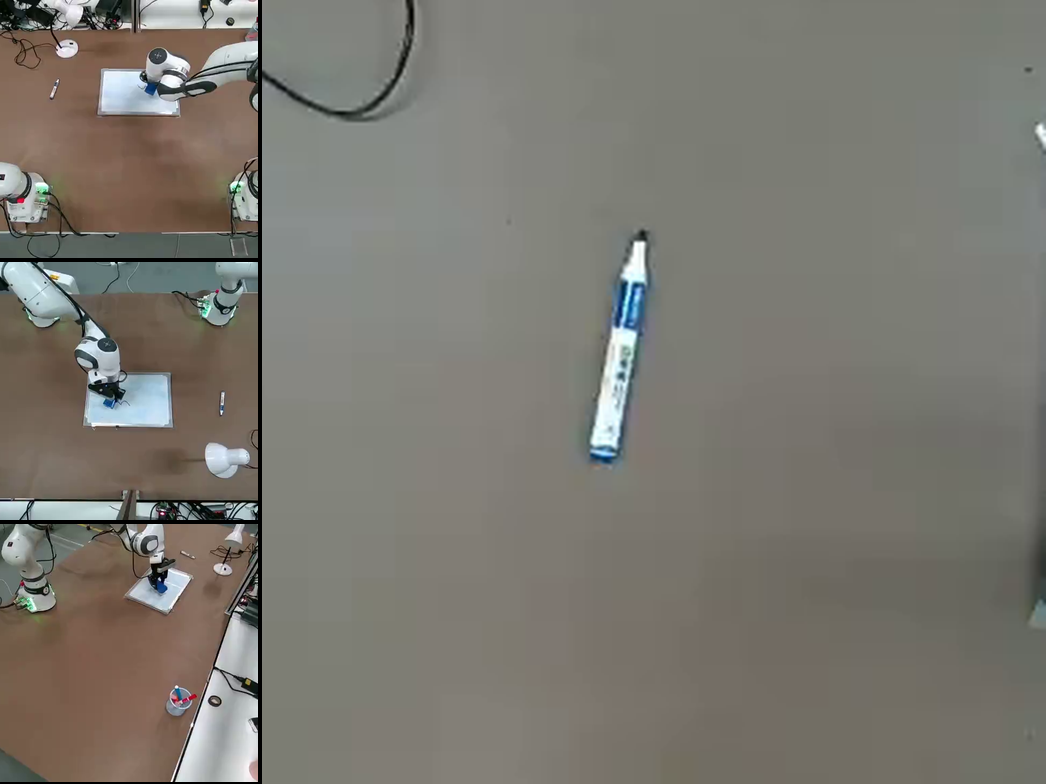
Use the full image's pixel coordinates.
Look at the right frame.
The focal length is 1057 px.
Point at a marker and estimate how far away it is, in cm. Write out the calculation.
Location: (618, 346)
Edges: (603, 463), (641, 235)
Span in the image = √((641 − 603)² + (463 − 235)²) = 231 px
True span ≈ 13.4 cm
Depth = focal length × true span ÷ span in the image = 1057 × 13.4 ÷ 231 = 61.3 cm
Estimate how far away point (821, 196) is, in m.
0.611
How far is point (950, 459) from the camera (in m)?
0.633
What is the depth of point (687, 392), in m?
0.629
